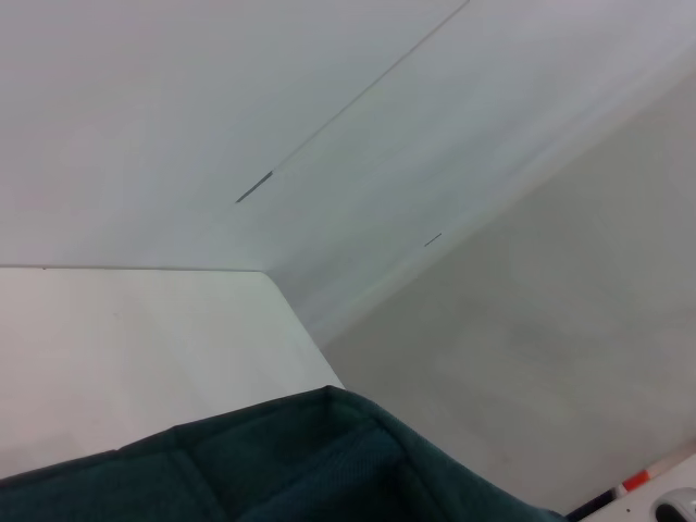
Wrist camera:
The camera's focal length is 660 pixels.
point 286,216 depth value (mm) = 721
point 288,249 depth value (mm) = 831
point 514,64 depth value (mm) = 706
